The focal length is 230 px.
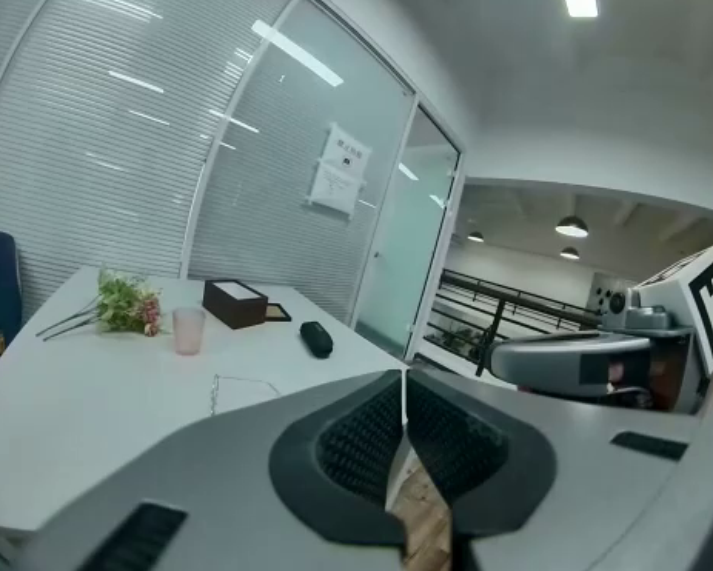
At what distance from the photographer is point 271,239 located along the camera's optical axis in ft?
3.943

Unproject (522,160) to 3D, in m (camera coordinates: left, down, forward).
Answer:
(-1.608, -1.222, 1.708)

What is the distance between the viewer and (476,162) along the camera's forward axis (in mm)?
2075

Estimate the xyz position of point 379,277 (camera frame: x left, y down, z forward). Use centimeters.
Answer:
(-18.2, -6.0, 185.2)

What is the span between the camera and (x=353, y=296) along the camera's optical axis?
1685 mm

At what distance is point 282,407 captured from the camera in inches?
3.00

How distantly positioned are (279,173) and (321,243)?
470 mm

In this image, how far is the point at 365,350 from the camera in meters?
0.788

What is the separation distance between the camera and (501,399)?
6.6cm

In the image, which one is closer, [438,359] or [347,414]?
[347,414]

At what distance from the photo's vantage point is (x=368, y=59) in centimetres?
110.9

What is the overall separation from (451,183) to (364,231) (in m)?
1.290

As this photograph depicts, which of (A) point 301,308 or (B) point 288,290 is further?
(B) point 288,290

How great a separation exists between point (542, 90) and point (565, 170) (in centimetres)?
109.8

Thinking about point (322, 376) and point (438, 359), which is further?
point (438, 359)

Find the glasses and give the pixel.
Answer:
(242, 388)

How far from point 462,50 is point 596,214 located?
379.5cm

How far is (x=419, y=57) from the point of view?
4.283 feet
